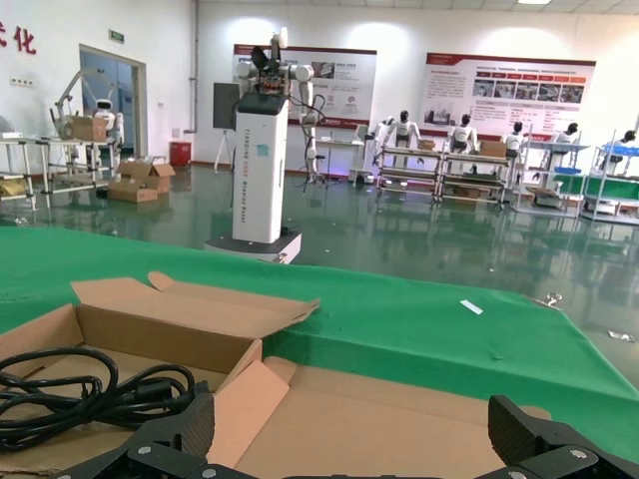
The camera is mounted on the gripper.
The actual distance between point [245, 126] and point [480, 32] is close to 4.90 metres.
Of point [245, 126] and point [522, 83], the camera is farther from point [522, 83].
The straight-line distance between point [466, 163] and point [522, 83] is 1.49 metres.
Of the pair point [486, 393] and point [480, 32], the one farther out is point [480, 32].
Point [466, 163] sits 5.65 metres from the camera.
